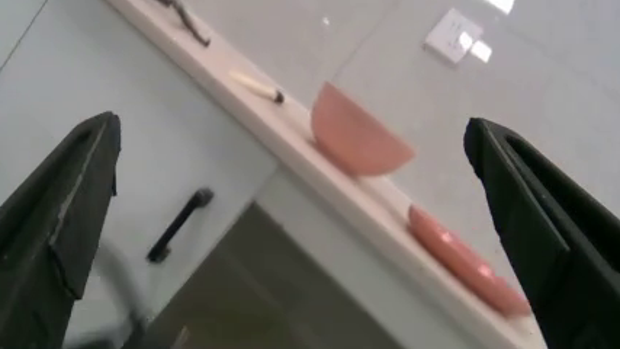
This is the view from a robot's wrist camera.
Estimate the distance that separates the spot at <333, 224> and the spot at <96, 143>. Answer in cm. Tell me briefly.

38.0 centimetres

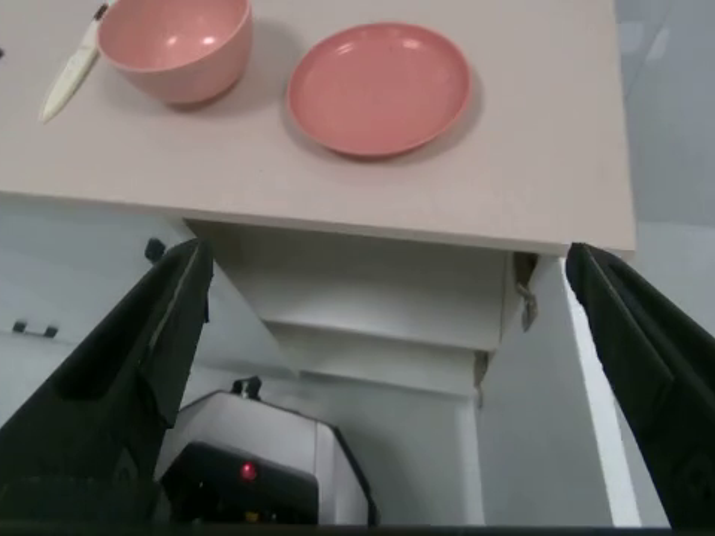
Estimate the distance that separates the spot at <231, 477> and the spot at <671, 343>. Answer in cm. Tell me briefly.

103.3 centimetres

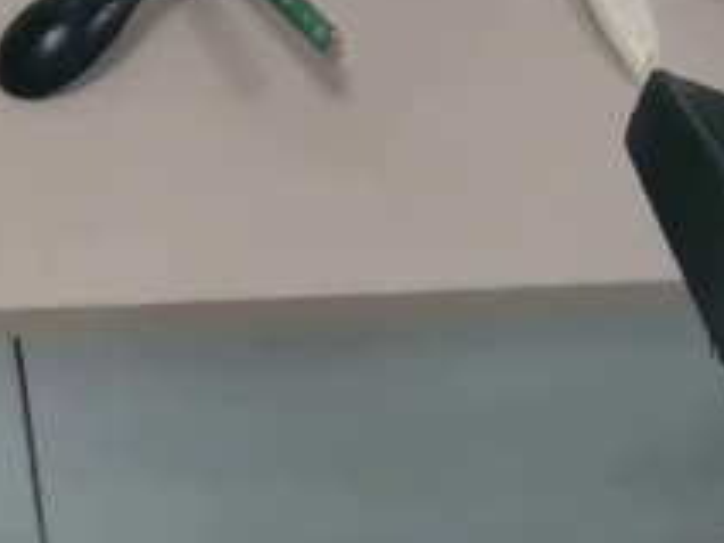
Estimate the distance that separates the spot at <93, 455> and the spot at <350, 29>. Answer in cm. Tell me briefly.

21.2 centimetres

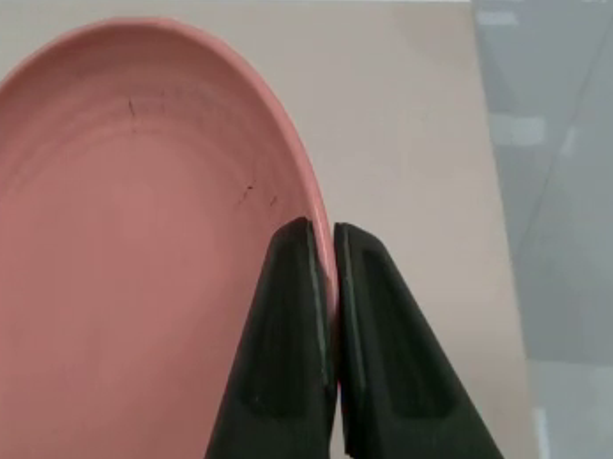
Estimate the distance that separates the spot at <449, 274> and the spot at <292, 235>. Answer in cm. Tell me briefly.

35.2 centimetres

